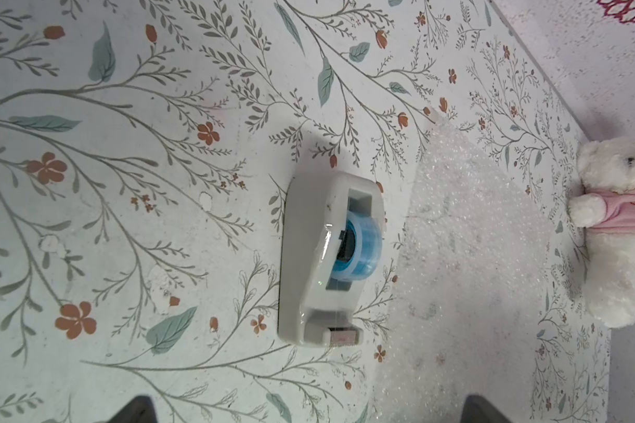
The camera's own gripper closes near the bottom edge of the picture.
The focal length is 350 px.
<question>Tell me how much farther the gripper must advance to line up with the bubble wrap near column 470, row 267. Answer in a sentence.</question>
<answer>The along-axis distance from the fingertips to the bubble wrap near column 470, row 267 works out to 24.9 cm.</answer>
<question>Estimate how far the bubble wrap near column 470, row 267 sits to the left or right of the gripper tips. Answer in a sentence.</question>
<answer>The horizontal offset in the image from the tool tip to the bubble wrap near column 470, row 267 is 16.9 cm to the right.</answer>
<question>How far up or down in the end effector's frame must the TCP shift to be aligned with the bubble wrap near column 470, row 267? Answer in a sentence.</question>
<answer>The up/down offset of the bubble wrap near column 470, row 267 from the tool axis, in the gripper frame, is 12.7 cm down.</answer>
